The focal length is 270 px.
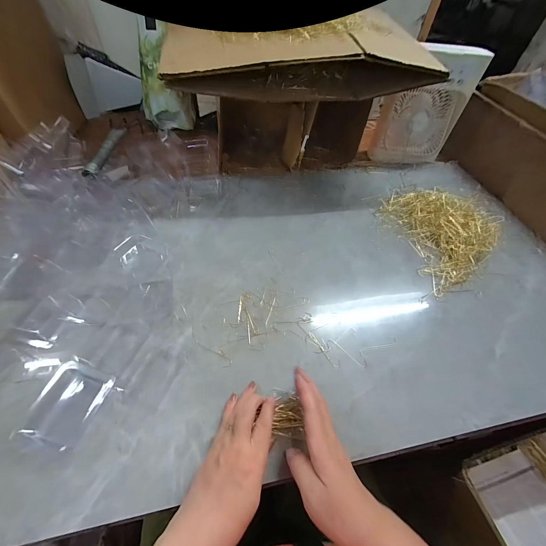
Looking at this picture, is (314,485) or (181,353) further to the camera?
(181,353)

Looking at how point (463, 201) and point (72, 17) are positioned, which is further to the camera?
point (72, 17)

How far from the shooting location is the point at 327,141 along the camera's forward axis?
809 mm

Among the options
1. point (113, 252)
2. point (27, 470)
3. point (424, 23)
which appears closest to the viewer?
point (27, 470)

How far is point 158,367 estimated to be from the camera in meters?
0.362

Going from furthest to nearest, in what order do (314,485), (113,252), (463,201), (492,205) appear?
(492,205), (463,201), (113,252), (314,485)

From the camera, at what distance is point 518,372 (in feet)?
1.259

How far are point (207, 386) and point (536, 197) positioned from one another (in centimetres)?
88.4

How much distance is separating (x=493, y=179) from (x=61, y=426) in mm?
1000

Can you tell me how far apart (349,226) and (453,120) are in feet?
1.494

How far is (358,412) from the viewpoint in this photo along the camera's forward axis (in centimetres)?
34.6

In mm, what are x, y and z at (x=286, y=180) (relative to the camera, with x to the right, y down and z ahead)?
(32, -226, 654)

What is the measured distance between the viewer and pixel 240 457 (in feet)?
0.894

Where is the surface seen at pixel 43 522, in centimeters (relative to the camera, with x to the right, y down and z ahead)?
(-22.9, 25.0, 26.6)

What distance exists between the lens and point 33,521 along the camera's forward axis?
0.878ft

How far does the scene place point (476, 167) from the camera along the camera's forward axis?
2.462ft

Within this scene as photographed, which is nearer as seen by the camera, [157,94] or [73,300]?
[73,300]

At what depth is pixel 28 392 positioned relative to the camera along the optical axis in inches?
13.23

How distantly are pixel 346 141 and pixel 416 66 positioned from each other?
0.258 m

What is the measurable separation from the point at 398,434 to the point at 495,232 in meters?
0.438

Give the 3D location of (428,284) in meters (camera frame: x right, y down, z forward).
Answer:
(0.285, 0.020, 0.489)

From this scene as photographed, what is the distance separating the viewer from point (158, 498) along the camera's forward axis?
0.283 m
